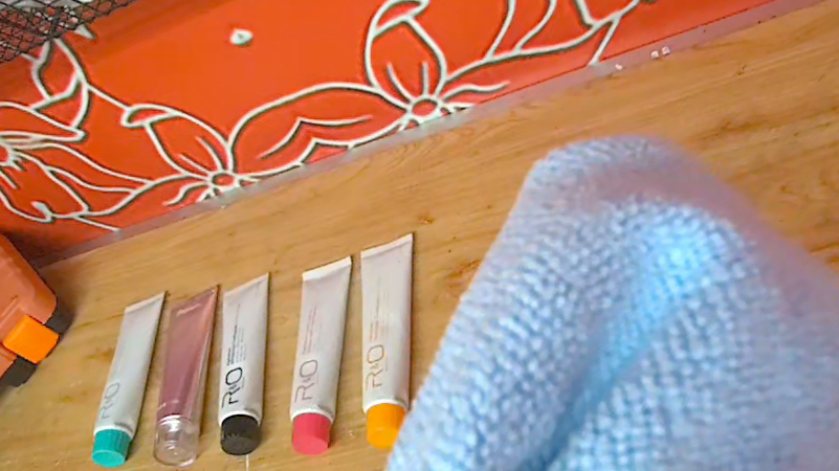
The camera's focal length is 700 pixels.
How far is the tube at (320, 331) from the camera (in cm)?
59.4
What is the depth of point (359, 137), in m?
0.70
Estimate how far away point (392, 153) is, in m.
0.66
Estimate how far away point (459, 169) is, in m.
0.62
